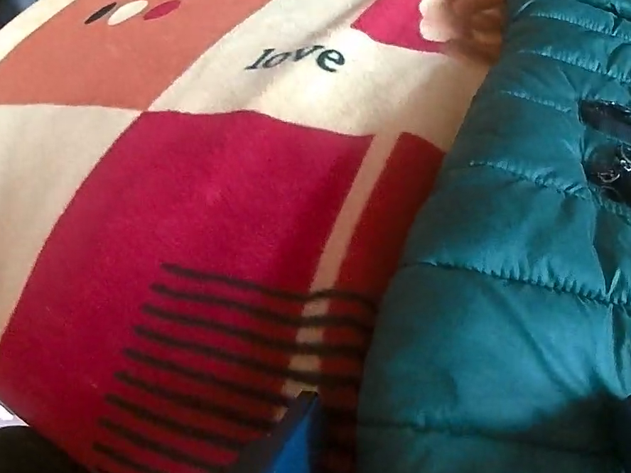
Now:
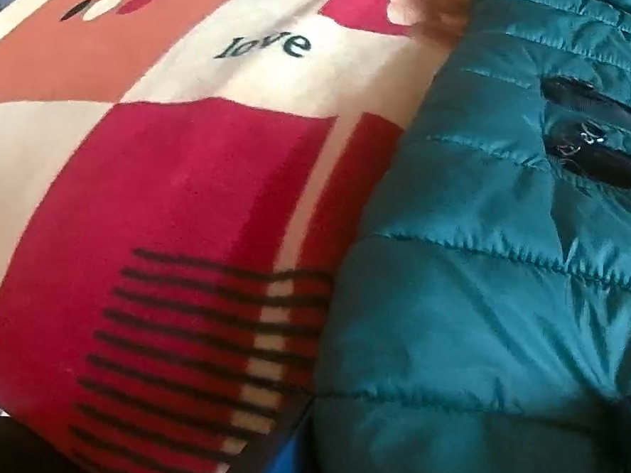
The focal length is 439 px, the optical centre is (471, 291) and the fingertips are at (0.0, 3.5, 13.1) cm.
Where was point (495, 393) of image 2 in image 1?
[538, 424]
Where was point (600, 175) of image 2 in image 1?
out of view
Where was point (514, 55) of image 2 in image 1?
[551, 78]
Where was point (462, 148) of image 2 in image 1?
[506, 175]
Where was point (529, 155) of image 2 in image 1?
[570, 183]
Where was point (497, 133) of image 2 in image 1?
[539, 159]
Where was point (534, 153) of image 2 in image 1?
[575, 180]
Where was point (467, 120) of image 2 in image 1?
[509, 145]
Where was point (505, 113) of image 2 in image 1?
[546, 138]
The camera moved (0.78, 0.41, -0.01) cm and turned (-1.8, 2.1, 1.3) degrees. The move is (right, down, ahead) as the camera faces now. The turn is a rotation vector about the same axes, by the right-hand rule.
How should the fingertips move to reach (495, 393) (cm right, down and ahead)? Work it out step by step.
In image 1: (538, 424)
Lens distortion: too large to triangulate
Estimated depth: about 10.1 cm
Right of the camera = (x - centre x) * depth / focal length = (495 - 471) * 10.1 / 439 = 0.6 cm
Down from the camera = (y - centre y) * depth / focal length = (393 - 291) * 10.1 / 439 = 2.3 cm
From the fingertips = (right, down, depth) - fingertips = (0.6, 2.3, 10.1) - (0.0, 3.5, 13.1) = (0.6, -1.2, -3.0) cm
Between the fingers? no
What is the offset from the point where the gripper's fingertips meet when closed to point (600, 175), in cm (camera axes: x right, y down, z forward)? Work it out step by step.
In image 1: out of view, so can't triangulate
Estimated depth: about 14.9 cm
Right of the camera: about 4.6 cm
Down from the camera: about -4.2 cm
From the fingertips = (right, down, depth) - fingertips = (4.6, -4.2, 14.9) - (0.0, 3.5, 13.1) = (4.6, -7.7, 1.8) cm
Between the fingers? no
